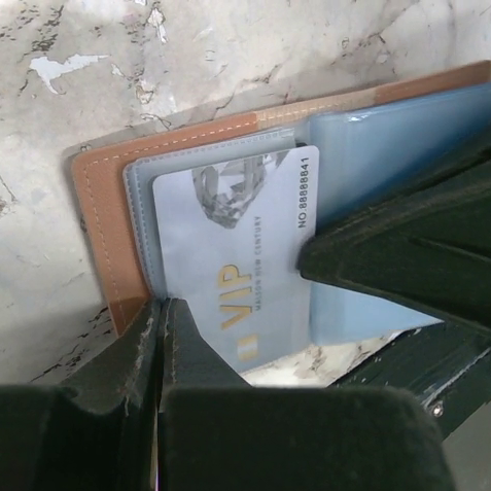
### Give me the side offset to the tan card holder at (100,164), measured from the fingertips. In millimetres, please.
17 millimetres to the left

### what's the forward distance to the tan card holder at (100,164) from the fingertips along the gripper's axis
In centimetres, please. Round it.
2 centimetres

